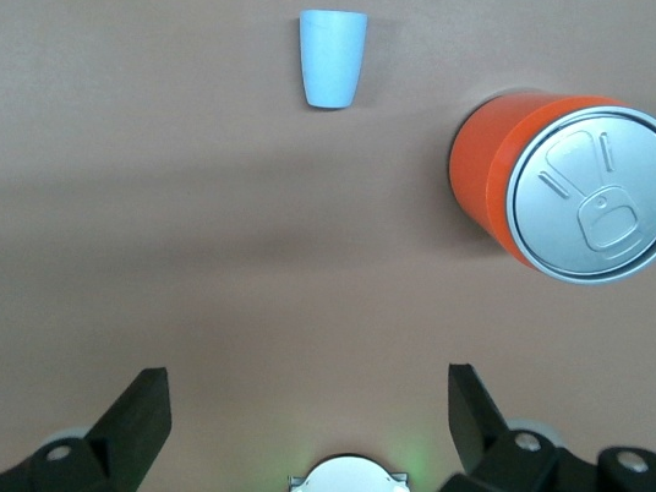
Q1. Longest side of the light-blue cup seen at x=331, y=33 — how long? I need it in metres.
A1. 0.108 m

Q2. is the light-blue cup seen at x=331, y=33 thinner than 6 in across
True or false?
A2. true

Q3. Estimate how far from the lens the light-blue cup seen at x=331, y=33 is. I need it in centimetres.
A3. 52.4 cm

